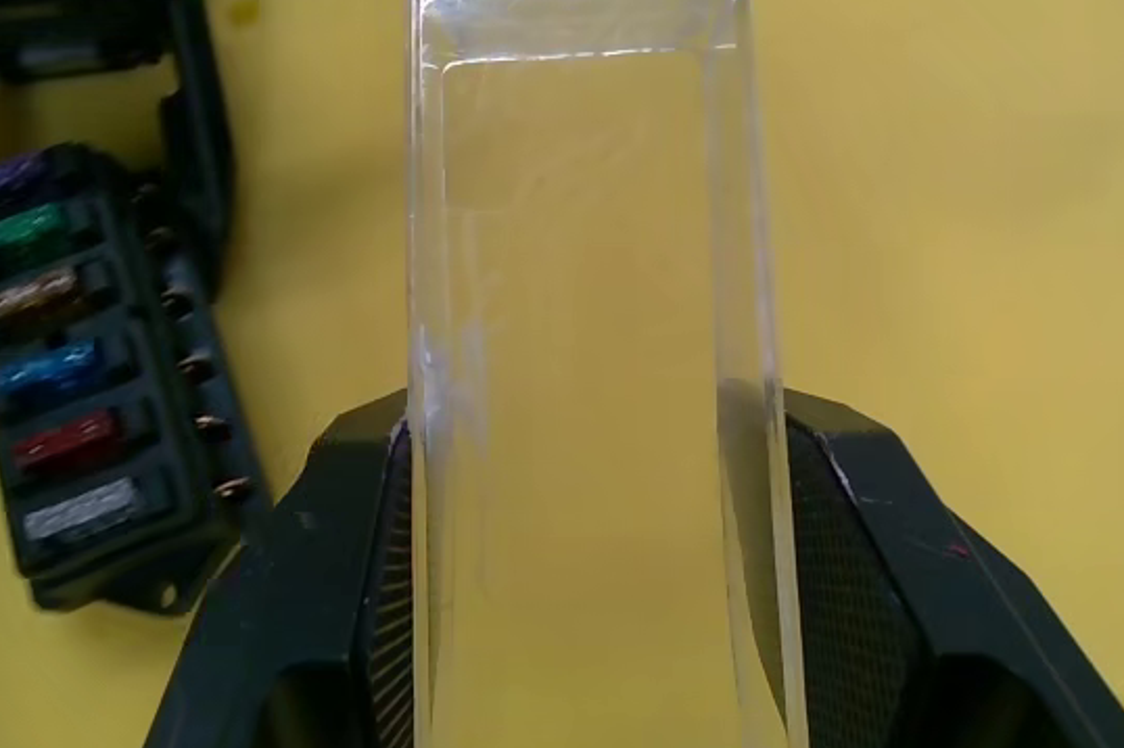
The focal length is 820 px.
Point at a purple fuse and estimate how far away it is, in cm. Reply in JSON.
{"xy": [9, 182], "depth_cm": 17.5}
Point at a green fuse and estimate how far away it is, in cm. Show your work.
Position in the image: (28, 239)
Opposite edges: (10, 216), (26, 264)
Size in pixels = √((26 − 10)² + (264 − 216)²) = 51 px
Actual size ≈ 1.0 cm
Distance from the camera = focal length × actual size / size in pixels = 820 × 1.0 / 51 = 16.1 cm
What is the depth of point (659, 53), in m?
0.108
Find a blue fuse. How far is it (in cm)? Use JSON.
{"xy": [59, 375], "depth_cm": 15.9}
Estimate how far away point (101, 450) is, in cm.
15.5
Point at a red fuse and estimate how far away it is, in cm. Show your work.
Position in the image: (86, 439)
Opposite edges: (16, 459), (119, 430)
Size in pixels = √((119 − 16)² + (459 − 430)²) = 107 px
Actual size ≈ 1.9 cm
Distance from the camera = focal length × actual size / size in pixels = 820 × 1.9 / 107 = 14.6 cm
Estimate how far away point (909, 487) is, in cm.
7.0
